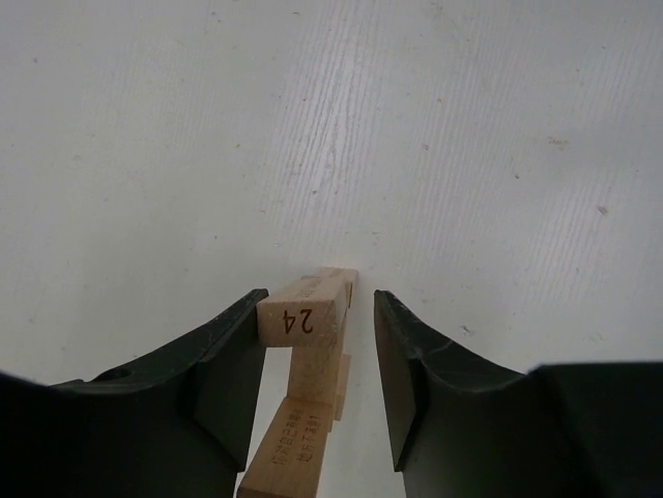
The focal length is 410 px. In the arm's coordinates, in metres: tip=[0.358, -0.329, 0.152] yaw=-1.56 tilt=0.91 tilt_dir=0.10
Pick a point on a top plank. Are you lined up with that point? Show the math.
Top plank: pixel (300, 322)
Going straight down, the gripper lands at: (318, 299)
Gap right in the image: about -0.002 m
Gap up in the image: about -0.005 m
Image right, in the arm's axes = (cos(yaw), sin(yaw)) = (cos(-1.56), sin(-1.56)) = (0.011, -1.000)
Image up, in the arm's axes = (-sin(yaw), cos(yaw)) = (1.000, 0.011)
Move = gap right * image right + gap up * image up = -0.002 * (0.011, -1.000) + (-0.005) * (1.000, 0.011) = (-0.005, 0.002) m
New position = tip + move = (0.358, -0.329) + (-0.005, 0.002) = (0.353, -0.327) m
Length of the move = sqrt((-0.005)^2 + 0.002^2) = 0.005 m
Lined up (within 0.02 m)? 0.005 < 0.02, so yes
